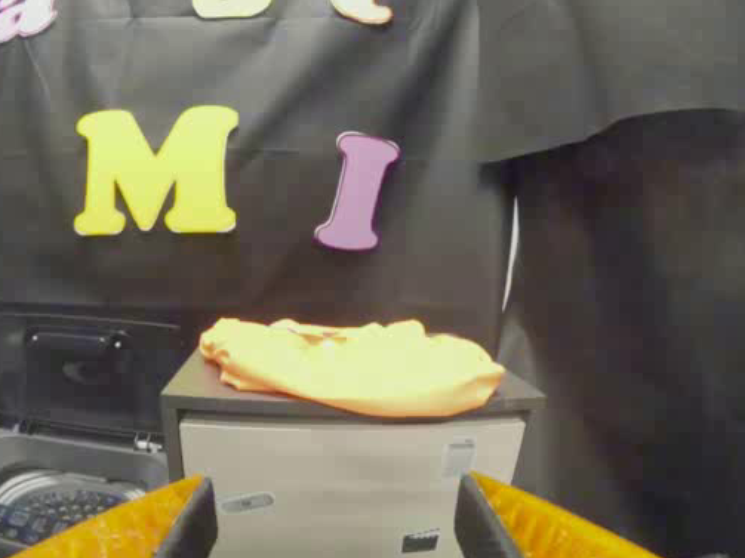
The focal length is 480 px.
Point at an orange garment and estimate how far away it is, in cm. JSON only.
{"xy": [353, 363], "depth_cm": 49.4}
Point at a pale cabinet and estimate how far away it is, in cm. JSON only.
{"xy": [342, 557], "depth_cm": 46.2}
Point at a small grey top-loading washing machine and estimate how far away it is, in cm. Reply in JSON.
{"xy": [39, 498], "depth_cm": 58.6}
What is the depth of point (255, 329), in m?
0.566
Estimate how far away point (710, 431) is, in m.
0.498
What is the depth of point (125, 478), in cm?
65.4
